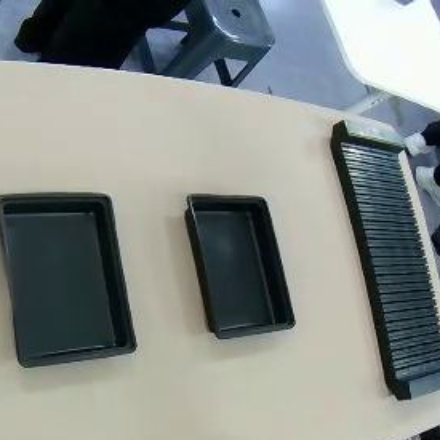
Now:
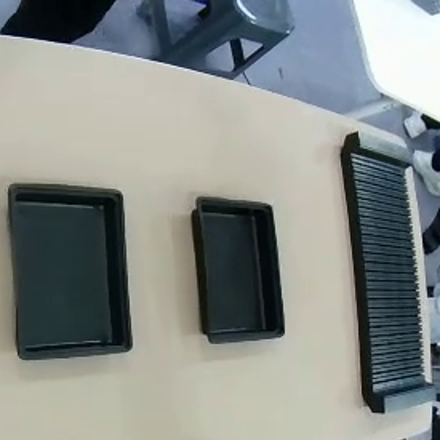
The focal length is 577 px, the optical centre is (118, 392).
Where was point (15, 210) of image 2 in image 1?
[4, 222]
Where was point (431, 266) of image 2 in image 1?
out of view
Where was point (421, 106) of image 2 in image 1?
[407, 94]
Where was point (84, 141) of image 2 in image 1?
[67, 151]
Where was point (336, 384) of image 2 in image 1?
[357, 375]
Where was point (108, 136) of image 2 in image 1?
[91, 145]
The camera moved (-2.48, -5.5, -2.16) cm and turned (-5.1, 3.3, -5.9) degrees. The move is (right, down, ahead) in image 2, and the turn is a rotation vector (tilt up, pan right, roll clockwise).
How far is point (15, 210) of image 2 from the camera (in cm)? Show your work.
In image 1: (4, 222)
Lens distortion: too large to triangulate
Depth by eye ~ 58.3 cm
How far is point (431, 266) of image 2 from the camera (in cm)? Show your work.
In image 1: out of view, so can't triangulate
Depth by eye ~ 259.2 cm
